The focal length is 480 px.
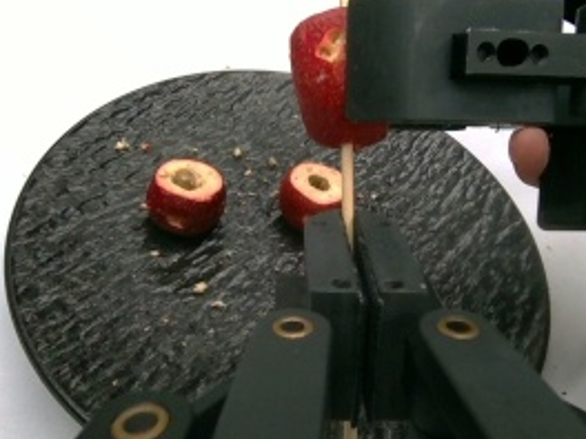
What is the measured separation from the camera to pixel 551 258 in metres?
0.235

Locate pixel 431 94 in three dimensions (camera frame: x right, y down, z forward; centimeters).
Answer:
(2.6, -2.3, 8.9)

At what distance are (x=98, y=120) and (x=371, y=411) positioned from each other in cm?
18.3

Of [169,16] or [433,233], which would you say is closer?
[433,233]

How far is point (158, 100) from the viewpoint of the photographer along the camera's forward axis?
0.233 m

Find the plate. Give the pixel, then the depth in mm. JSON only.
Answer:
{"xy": [105, 291], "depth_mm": 166}

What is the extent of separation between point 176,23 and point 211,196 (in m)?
0.191

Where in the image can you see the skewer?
(347, 191)

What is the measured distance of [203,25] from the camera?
1.079 feet

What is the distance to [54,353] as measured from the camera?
14.1cm

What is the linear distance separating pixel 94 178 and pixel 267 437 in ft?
0.557

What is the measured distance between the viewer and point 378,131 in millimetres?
93

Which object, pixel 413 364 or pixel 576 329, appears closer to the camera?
pixel 413 364

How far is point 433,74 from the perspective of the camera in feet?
0.289

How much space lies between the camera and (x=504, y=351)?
0.064 meters

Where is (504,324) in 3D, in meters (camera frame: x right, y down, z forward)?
(0.080, 0.040, 0.181)

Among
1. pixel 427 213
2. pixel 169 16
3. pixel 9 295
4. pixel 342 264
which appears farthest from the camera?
pixel 169 16

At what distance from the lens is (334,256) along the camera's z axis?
8.8 centimetres
